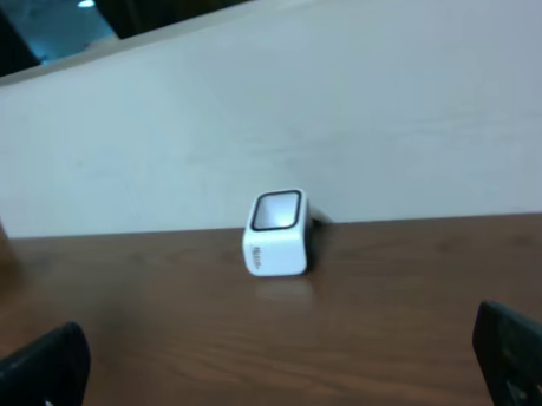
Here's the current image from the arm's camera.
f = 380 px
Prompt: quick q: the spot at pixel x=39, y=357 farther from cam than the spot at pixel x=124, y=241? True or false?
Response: false

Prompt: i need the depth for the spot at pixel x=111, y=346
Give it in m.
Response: 0.468

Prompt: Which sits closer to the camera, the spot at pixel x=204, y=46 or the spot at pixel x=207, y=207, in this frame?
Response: spot at pixel x=204, y=46

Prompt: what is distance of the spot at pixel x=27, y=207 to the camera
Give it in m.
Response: 0.902

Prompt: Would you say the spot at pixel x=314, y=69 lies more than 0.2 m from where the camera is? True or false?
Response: true

